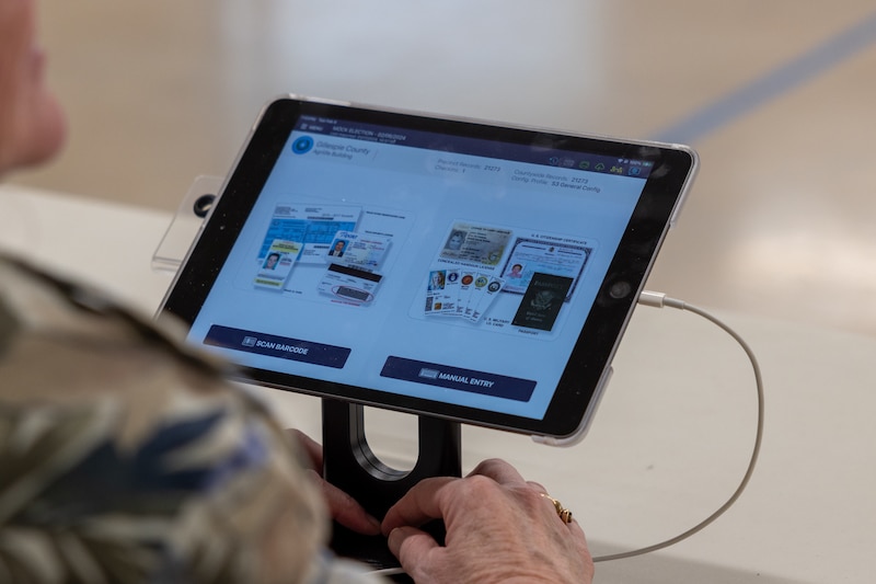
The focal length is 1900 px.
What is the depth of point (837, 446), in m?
1.26
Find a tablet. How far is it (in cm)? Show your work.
Position in the image: (431, 263)
Edges: (186, 263), (650, 263)
Size in pixels = 650 - 186 = 464 px
Physical size ≈ 26.0 cm
Depth = focal length × physical size / size in pixels = 1900 × 26.0 / 464 = 106.5 cm
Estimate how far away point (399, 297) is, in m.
1.06
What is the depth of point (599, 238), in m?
1.04
